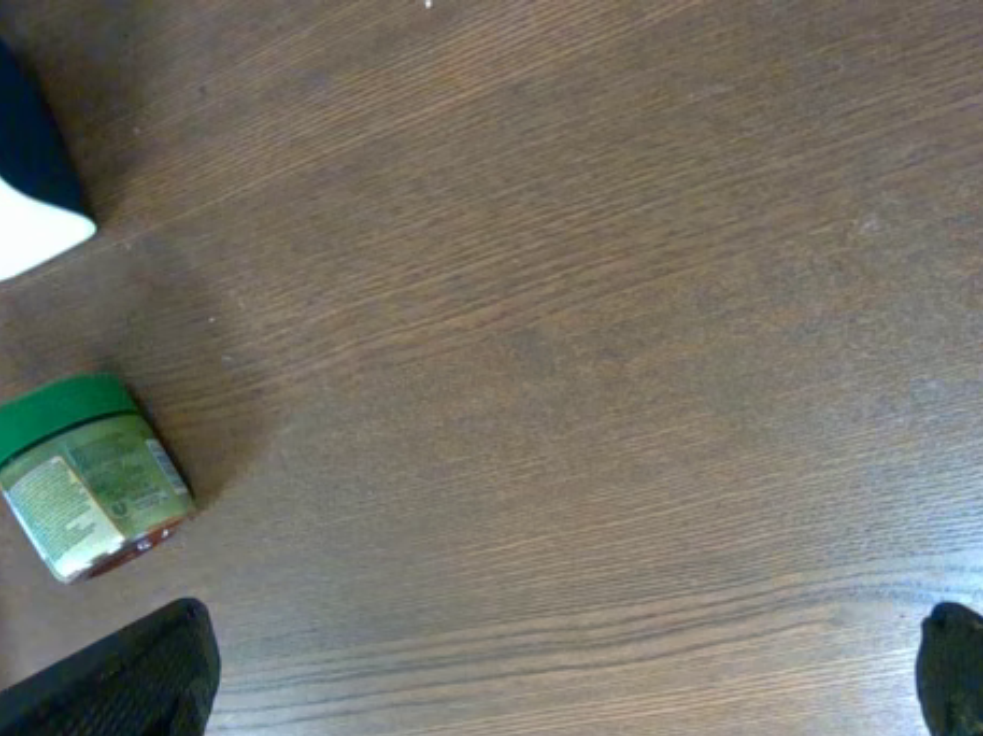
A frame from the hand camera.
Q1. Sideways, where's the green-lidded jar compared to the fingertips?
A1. 8in left

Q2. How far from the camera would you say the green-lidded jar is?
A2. 12in

